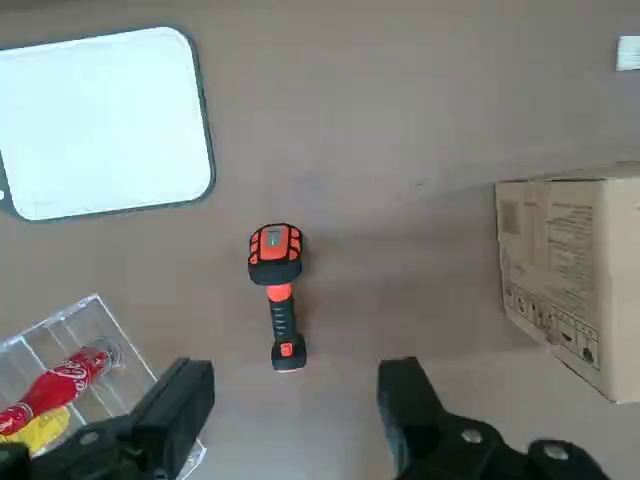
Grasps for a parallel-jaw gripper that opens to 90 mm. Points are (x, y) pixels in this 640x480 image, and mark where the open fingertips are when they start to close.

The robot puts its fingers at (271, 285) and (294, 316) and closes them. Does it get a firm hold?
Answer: No

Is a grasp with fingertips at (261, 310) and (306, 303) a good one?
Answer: Yes

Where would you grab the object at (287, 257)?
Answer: [[264, 304], [302, 296]]

